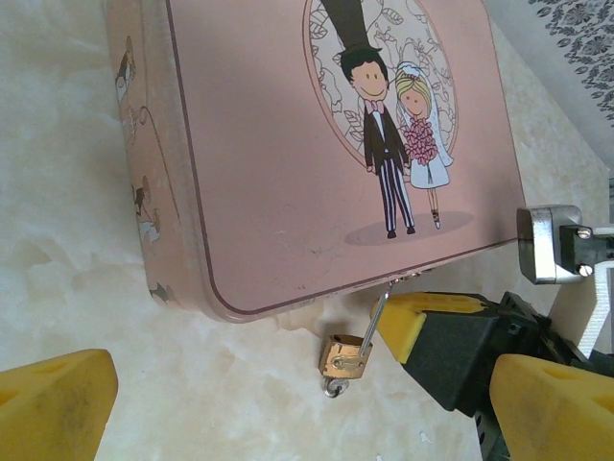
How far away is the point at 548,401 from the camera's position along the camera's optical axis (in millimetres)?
74

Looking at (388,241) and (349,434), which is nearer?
(388,241)

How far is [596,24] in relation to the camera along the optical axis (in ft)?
1.53

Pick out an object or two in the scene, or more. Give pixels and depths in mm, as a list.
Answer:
- brass padlock (348, 355): 244 mm
- pink tin (288, 163): 150 mm
- small silvery key (337, 388): 253 mm

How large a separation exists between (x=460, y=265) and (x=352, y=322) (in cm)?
15.2

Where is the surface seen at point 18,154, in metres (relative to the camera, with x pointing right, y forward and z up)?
(-0.127, 0.168, 0.036)

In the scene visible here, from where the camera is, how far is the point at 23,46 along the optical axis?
0.17 m

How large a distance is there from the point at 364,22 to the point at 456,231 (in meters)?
0.12

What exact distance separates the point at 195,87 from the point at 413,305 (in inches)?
6.56

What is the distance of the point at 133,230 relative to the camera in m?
0.19

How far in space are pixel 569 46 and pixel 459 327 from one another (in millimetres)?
501

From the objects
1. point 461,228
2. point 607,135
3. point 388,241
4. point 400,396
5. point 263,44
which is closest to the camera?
point 263,44

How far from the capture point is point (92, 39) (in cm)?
19.2

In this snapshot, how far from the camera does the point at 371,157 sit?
0.589ft

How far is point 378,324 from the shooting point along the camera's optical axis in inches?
9.32

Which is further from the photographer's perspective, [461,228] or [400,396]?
[400,396]

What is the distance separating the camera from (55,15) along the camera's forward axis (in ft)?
0.60

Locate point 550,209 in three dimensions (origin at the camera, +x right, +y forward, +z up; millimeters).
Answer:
(130, 194, 12)
